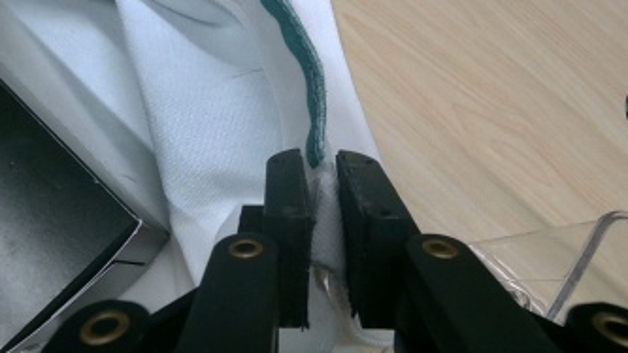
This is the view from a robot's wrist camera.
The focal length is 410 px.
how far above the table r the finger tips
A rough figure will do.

7cm.

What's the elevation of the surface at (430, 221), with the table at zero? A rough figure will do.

0cm.

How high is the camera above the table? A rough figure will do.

18cm.

